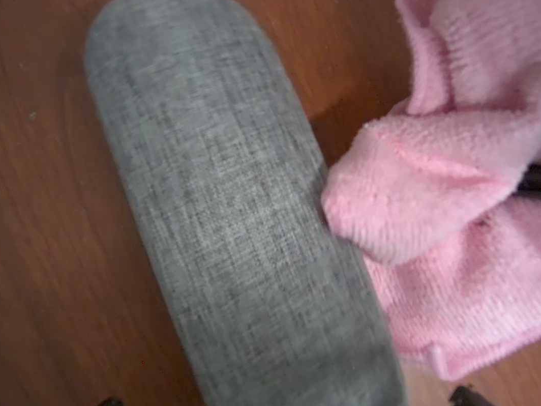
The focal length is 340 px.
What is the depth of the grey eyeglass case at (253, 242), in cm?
9.5
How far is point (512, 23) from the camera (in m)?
0.088
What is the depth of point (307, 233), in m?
0.099
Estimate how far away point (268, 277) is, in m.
0.094
